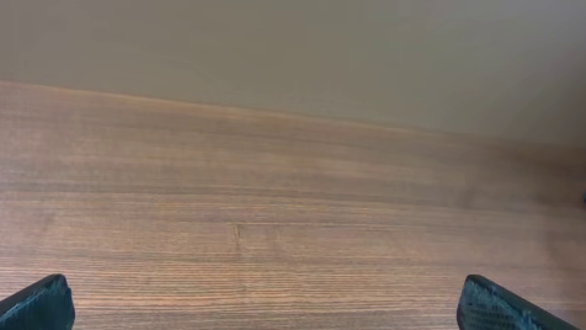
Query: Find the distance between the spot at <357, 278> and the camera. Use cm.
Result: Looks like 36.1 cm.
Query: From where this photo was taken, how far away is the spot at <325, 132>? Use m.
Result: Somewhere near 0.614 m.
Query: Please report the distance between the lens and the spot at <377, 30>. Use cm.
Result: It's 59.5 cm away.
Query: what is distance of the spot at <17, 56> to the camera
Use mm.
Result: I'd estimate 510 mm.
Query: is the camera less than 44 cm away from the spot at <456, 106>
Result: no
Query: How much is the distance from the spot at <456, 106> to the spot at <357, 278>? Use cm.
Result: Around 45.5 cm.
